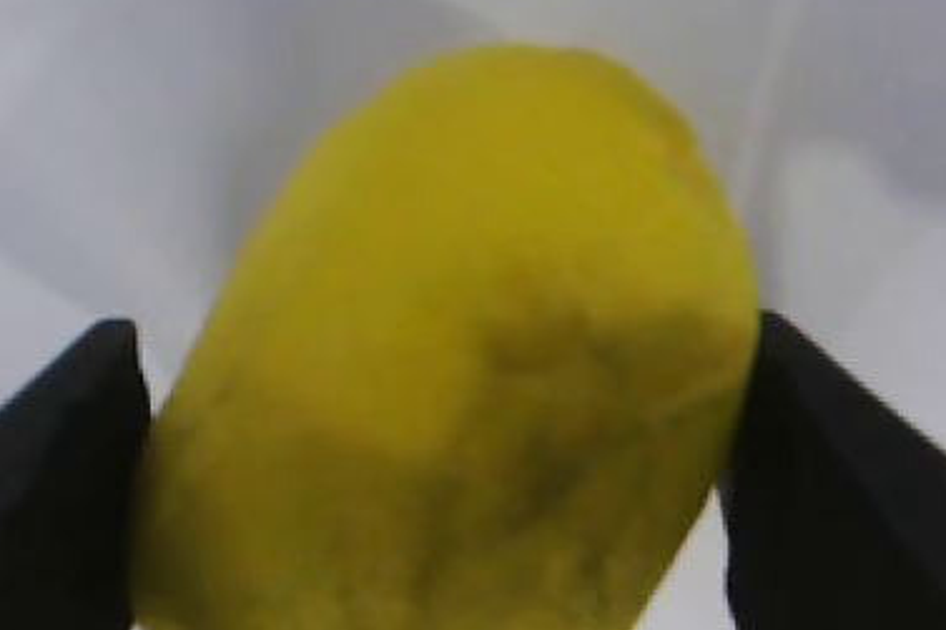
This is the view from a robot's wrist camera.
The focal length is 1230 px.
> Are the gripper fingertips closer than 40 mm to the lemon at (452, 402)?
yes
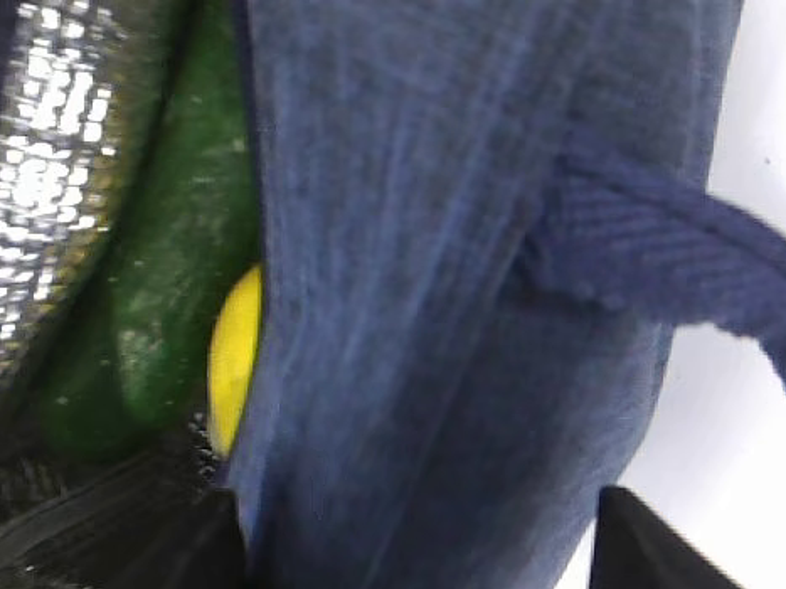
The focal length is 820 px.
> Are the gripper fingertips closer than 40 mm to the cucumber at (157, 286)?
no
